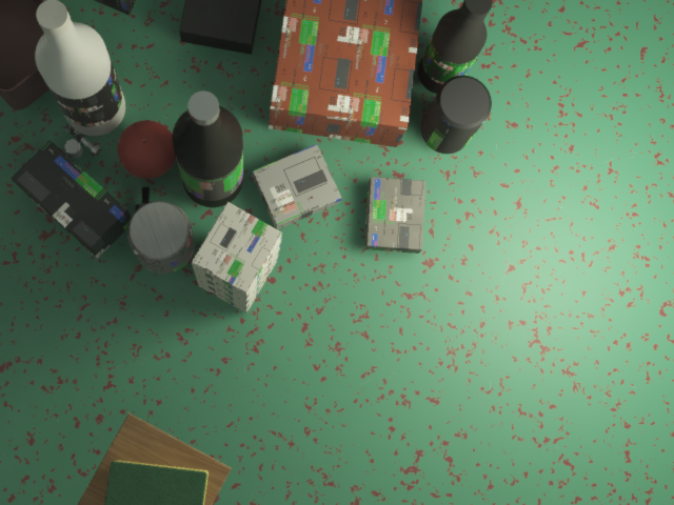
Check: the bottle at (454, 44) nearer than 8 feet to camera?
yes
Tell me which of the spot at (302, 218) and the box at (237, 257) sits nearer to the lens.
the box at (237, 257)
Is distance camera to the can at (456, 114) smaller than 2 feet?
no
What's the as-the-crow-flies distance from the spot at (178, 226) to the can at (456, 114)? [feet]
1.1 feet
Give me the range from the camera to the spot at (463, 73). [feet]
4.3 feet
